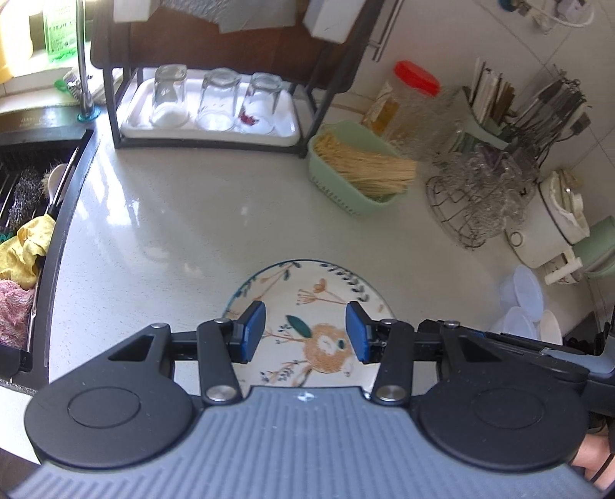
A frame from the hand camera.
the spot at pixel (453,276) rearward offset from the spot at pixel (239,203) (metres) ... 0.077
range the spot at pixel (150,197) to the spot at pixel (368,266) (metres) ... 0.295
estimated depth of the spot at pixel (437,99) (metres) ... 0.461
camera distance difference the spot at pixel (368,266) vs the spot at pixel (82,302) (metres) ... 0.150
